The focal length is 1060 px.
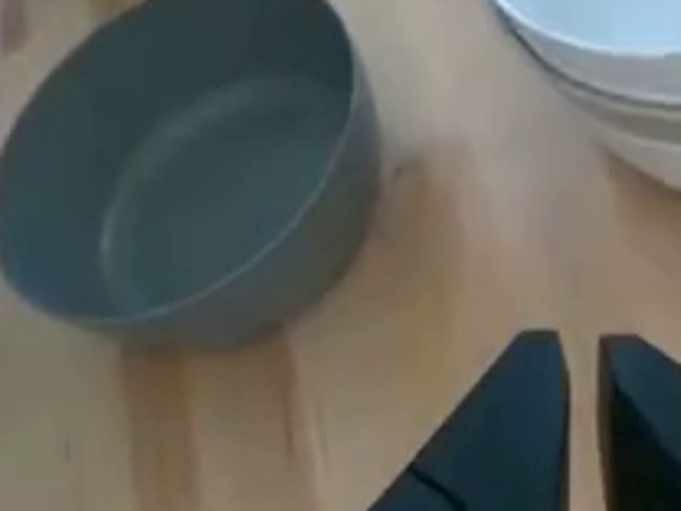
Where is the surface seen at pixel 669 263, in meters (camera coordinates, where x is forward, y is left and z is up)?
(0.359, -0.115, -0.003)

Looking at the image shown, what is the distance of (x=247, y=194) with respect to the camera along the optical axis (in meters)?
0.46

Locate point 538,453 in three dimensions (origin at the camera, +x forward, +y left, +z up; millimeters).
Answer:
(76, -14, -14)

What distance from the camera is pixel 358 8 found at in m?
0.49

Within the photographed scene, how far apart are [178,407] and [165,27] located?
0.16 metres

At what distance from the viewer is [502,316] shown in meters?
0.38

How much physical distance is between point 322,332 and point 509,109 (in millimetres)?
115

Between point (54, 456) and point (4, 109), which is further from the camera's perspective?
point (4, 109)

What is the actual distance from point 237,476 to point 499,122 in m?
0.17

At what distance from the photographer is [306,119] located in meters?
0.47

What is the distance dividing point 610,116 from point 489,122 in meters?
0.11

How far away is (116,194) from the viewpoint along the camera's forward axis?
0.48m

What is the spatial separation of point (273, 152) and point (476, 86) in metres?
0.09

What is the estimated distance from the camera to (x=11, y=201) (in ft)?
1.46

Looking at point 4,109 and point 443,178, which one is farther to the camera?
point 4,109

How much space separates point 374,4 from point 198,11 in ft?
0.26

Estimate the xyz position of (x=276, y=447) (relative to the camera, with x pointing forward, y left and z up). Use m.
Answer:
(0.397, 0.021, -0.069)

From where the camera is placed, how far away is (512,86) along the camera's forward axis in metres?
0.43

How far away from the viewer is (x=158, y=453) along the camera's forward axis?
41.9 cm

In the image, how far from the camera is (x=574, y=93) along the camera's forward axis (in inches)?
12.59
